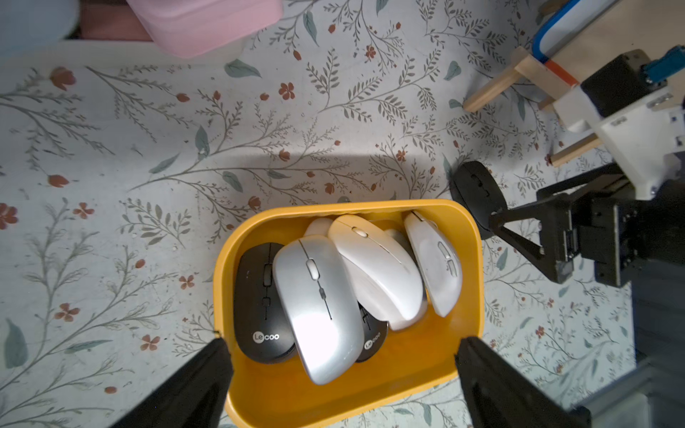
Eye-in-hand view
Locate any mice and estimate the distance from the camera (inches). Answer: column 319, row 307, 7.0 inches
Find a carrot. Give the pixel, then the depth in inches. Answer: There isn't a carrot in this view.
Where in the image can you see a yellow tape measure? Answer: I can't answer that: there isn't a yellow tape measure in the photo.
